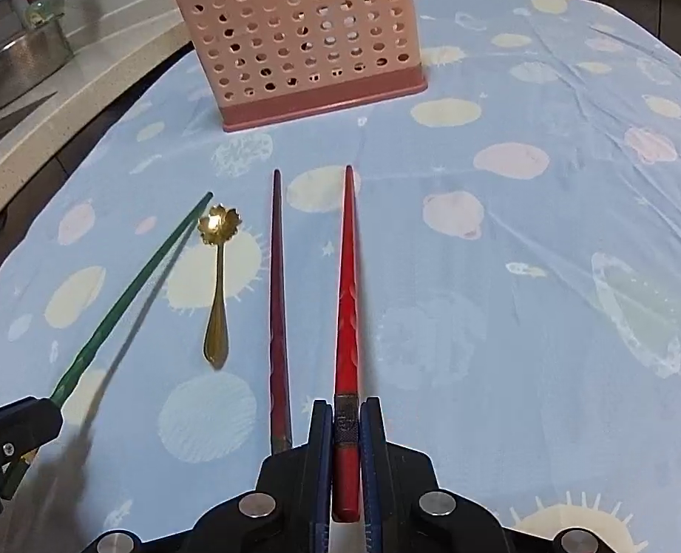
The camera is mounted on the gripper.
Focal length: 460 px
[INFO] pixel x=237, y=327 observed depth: 0.23 m
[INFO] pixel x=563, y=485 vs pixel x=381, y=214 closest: pixel x=563, y=485
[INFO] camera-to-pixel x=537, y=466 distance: 0.15 m
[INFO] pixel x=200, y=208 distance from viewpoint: 0.31 m
